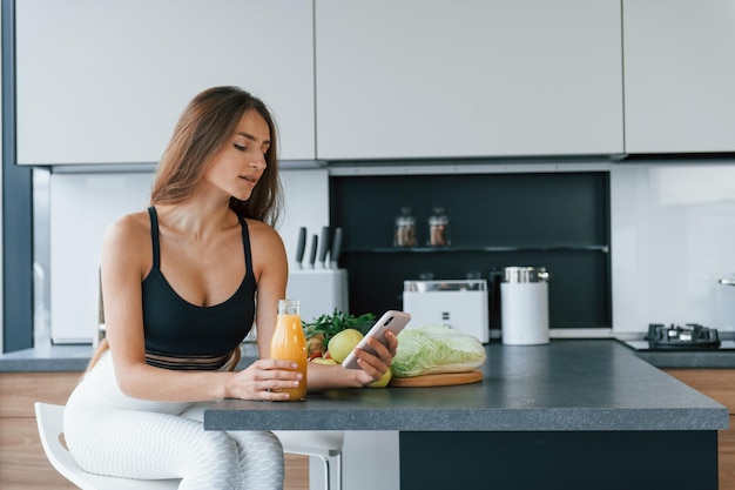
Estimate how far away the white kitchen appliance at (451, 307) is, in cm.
334.2
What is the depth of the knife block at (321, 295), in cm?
333.2
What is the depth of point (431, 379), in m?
1.93
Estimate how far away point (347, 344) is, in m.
1.95
